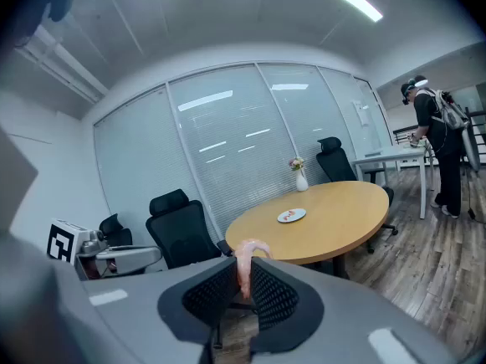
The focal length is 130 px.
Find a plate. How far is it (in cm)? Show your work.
Pixel: (295, 214)
Endpoints: (277, 220), (305, 210)
Apparent size = sqrt((305 - 277)**2 + (220 - 210)**2) = 30 px
Physical size ~ 15.5 cm
Distance from the camera = focal length * physical size / apparent size = 130 * 15.5 / 30 = 67.2 cm
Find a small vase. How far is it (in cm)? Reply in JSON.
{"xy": [303, 186], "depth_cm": 106.7}
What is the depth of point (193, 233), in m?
1.031
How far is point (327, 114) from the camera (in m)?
1.364
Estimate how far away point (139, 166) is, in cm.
107.7
